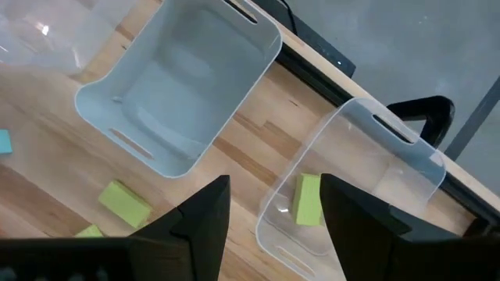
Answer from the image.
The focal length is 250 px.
Question: A vertical line sweeps across the photo from right to left. Which does it reach last, the light blue block at x=5, y=147 or the lime green block at x=120, y=200?
Answer: the light blue block

Question: If you packed items into a bag while scanning the picture left to right, would the lime green block at x=120, y=200 go in after the light blue block at x=5, y=147?
Answer: yes

